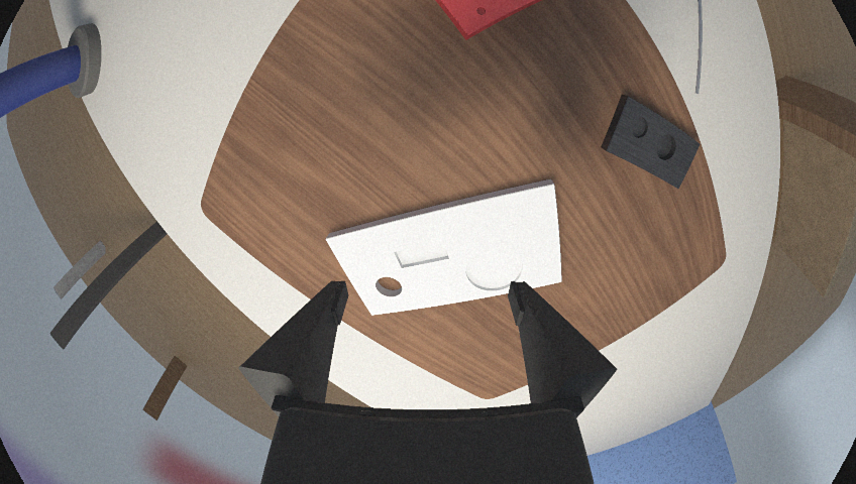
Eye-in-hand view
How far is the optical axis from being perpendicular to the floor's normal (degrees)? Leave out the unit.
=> 55
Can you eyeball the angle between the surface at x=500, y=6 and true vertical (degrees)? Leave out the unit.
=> 90
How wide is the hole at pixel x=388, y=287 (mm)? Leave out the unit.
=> 23
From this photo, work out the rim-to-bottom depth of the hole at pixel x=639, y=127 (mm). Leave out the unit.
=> 3
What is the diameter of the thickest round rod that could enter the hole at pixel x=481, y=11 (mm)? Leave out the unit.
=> 4
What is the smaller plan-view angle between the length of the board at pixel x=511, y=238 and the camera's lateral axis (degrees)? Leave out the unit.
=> 18
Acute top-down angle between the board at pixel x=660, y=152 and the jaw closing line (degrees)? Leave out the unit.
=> 13
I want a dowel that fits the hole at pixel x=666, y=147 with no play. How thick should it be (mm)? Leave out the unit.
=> 19
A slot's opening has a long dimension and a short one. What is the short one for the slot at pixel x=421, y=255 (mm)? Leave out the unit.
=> 16
